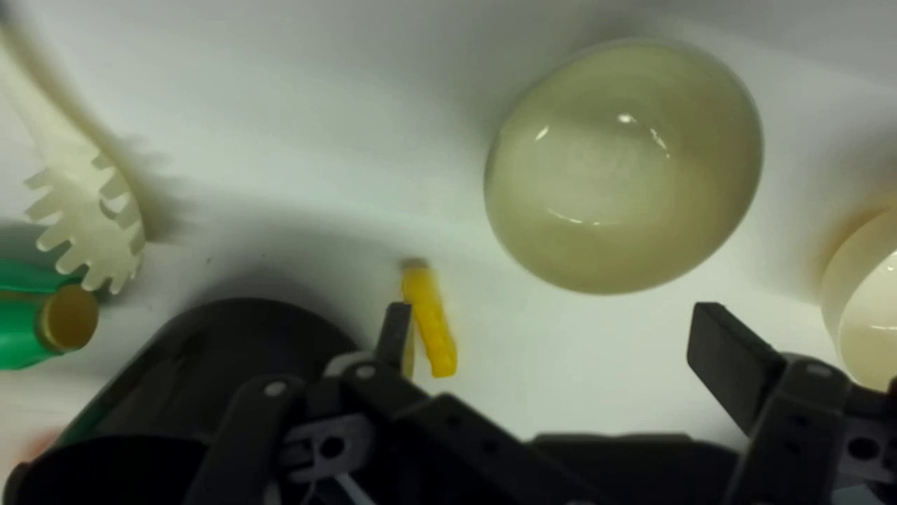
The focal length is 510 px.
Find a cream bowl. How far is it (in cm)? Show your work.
Position in the image: (624, 175)
Edges: (548, 76), (703, 262)
Size in pixels = √((703 - 548)² + (262 - 76)²) = 242 px
Actual size ≈ 8.0 cm
Depth = focal length × actual size / size in pixels = 510 × 8.0 / 242 = 16.9 cm
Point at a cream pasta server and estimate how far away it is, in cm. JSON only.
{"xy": [92, 211], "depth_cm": 19.2}
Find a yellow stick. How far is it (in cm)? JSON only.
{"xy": [431, 325], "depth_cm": 22.0}
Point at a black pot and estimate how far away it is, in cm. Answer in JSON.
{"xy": [245, 337], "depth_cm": 19.9}
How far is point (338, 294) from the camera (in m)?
0.224
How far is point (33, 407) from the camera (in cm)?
26.4
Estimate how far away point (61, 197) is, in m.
0.189
